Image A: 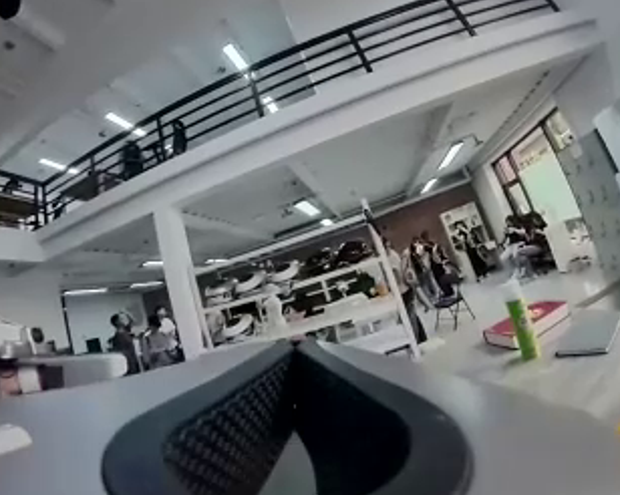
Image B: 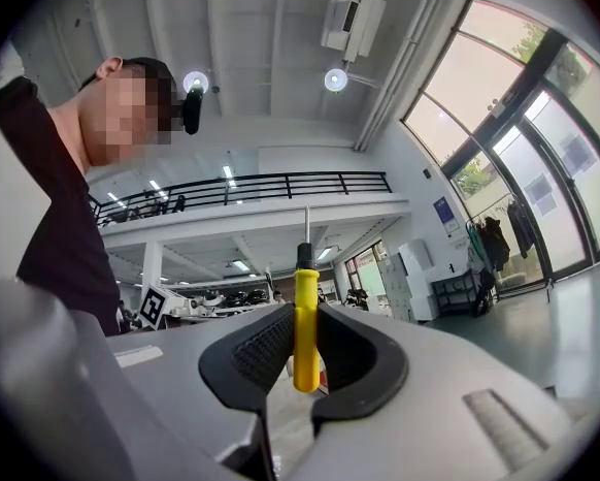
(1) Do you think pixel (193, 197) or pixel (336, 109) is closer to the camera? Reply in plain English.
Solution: It looks like pixel (193, 197) is nearer.
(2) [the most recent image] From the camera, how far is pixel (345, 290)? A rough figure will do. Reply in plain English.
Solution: Somewhere near 6.1 m.
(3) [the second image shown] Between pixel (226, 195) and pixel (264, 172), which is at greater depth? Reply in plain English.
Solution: My answer is pixel (264, 172).
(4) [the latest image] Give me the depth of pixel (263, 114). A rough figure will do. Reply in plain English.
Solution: The depth is 3.7 m.
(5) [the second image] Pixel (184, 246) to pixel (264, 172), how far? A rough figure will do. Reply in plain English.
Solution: Approximately 2.6 m.
